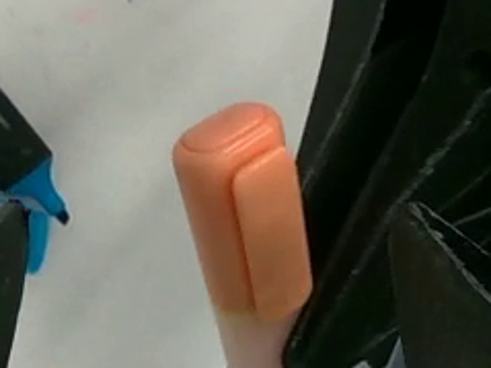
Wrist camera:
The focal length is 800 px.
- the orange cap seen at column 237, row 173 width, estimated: 2 cm.
